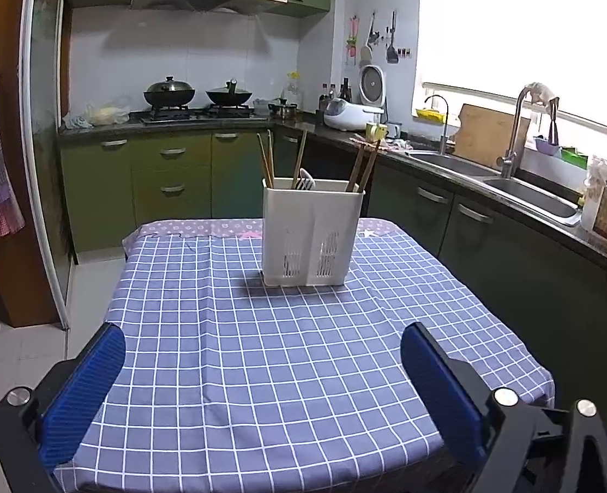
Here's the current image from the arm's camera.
Where along the depth axis is the point at x=275, y=405, counting from the camera?
A) 320 mm
B) 1062 mm
C) 583 mm
A) 320 mm
How much distance separates the camera from the point at x=235, y=339?
A) 404 mm
B) 233 mm
A) 404 mm
From where this photo was taken, how far away is the point at x=368, y=389?
A) 597 mm
B) 352 mm
C) 1011 mm
D) 1714 mm
B) 352 mm
I want to know how far the point at x=235, y=339 is from the point at x=61, y=482.
A) 271 mm
B) 188 mm
A) 271 mm
How much distance lies between the point at x=275, y=405 and the point at x=135, y=438, point to point?
A) 146 mm
B) 81 mm
C) 46 mm
D) 25 mm
A) 146 mm
